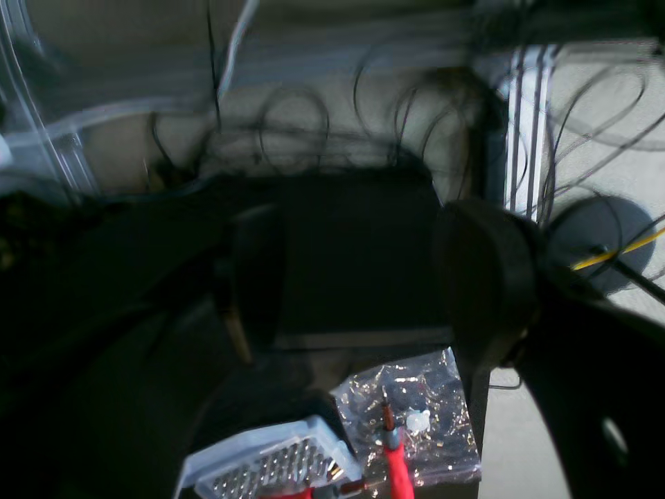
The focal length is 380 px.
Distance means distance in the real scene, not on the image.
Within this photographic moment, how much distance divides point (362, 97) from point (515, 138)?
0.913 feet

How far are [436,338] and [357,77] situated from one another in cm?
53.0

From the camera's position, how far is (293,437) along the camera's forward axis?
28.8 centimetres

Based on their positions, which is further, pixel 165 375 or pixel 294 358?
pixel 294 358

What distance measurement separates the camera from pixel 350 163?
0.716m

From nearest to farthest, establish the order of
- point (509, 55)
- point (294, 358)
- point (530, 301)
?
point (530, 301), point (294, 358), point (509, 55)

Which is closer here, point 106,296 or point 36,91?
point 106,296

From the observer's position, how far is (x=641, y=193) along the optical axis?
0.684m

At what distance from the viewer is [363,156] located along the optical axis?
2.322 feet

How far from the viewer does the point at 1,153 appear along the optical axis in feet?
2.038

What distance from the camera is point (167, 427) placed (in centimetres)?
7.4

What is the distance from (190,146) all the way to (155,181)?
0.358 feet

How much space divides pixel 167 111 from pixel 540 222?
2.440 feet

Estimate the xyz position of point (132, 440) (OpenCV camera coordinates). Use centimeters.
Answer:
(-3.3, 3.2, 6.7)

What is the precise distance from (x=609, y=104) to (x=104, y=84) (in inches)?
35.48

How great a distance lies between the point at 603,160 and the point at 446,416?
25.62 inches

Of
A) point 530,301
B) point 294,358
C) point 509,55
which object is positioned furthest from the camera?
point 509,55

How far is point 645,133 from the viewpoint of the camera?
0.641m

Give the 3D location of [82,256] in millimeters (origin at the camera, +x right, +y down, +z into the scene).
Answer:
(-265, 7, 437)

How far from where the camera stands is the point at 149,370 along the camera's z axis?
71 millimetres

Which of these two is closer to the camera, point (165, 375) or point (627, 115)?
point (165, 375)

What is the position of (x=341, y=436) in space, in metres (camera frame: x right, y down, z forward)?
(0.009, 0.156, 0.314)

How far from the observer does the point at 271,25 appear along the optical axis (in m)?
0.624
